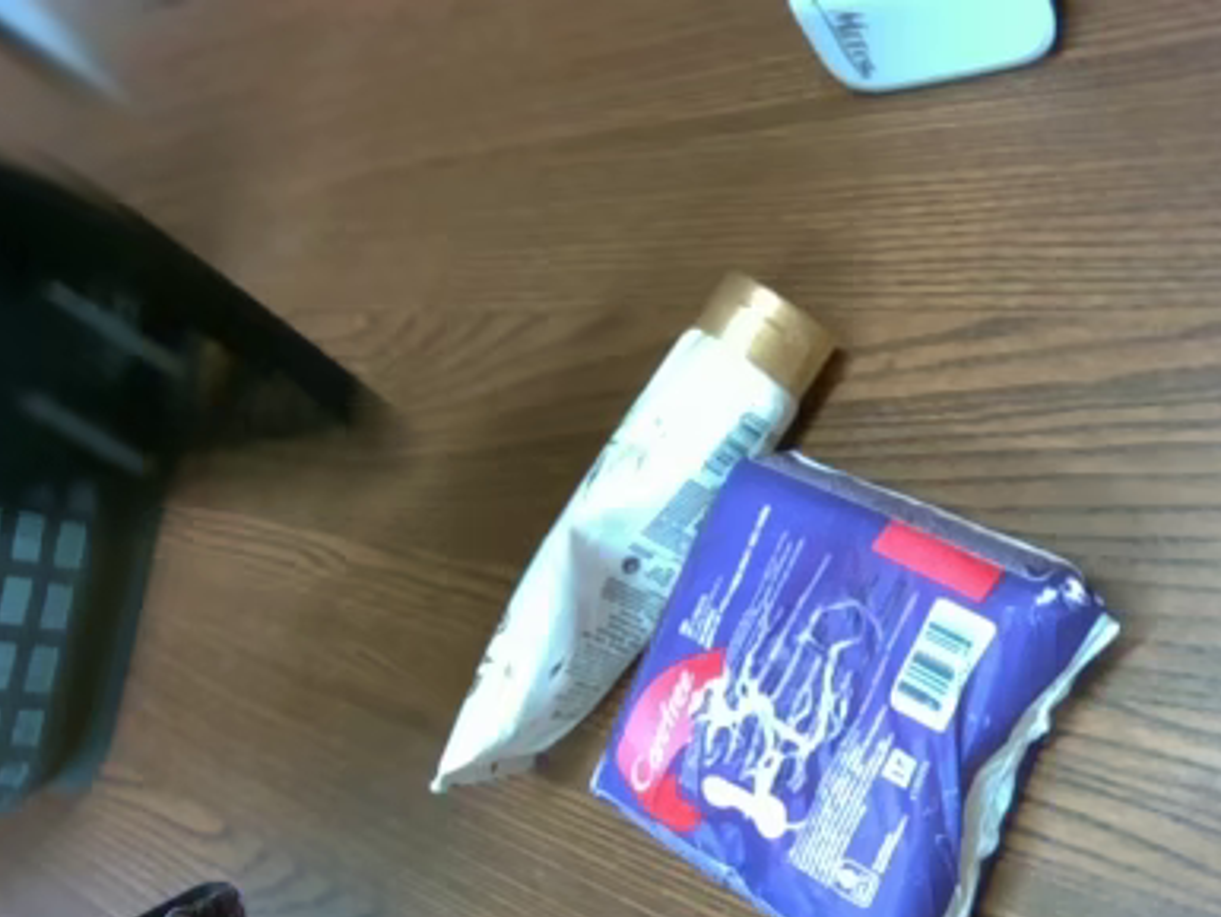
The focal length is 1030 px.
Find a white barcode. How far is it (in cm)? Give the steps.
Pixel: (953, 645)
Edges: (912, 719), (969, 609)
Span in pixels = √((969 − 912)² + (719 − 609)²) = 124 px
True span ≈ 3.4 cm
Distance = focal length × true span / span in pixels = 1030 × 3.4 / 124 = 28.2 cm
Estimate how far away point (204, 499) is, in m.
0.622
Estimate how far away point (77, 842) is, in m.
0.630
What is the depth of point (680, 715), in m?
0.322
